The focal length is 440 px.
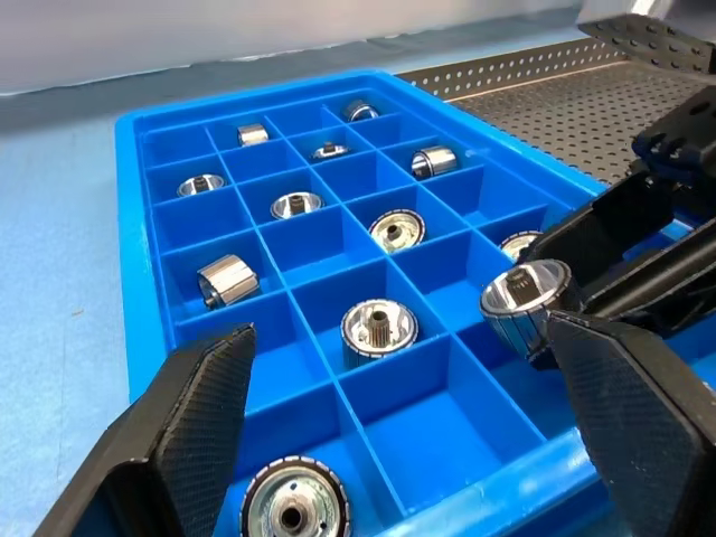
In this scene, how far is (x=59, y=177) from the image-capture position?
0.398 metres

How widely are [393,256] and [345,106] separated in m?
0.242

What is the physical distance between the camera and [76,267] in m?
0.296

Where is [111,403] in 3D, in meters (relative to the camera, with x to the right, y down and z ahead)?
(-0.122, 0.065, 0.215)

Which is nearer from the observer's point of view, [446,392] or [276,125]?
[446,392]

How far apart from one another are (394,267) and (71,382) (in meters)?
0.178

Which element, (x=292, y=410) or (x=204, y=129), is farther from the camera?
(x=204, y=129)

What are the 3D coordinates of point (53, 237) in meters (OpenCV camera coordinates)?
(-0.228, -0.025, 0.325)

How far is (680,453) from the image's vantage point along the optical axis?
6.3 centimetres

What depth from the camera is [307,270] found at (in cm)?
28.4

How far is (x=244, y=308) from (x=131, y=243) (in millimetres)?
74

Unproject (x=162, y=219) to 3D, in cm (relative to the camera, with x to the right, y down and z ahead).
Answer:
(-12.8, -3.4, 28.8)

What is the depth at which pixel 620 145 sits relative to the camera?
415mm

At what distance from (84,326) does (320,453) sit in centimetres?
16.4

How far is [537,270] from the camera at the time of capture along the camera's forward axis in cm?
16.5

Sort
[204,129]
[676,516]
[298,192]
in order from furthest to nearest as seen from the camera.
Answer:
1. [204,129]
2. [298,192]
3. [676,516]

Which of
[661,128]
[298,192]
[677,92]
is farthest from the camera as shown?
[677,92]

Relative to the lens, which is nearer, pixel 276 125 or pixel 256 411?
pixel 256 411

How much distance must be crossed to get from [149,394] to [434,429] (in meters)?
0.156

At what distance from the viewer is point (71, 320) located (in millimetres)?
258

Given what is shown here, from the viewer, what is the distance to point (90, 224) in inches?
13.21

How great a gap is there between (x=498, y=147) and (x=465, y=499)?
226 millimetres

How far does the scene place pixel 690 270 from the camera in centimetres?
13.0
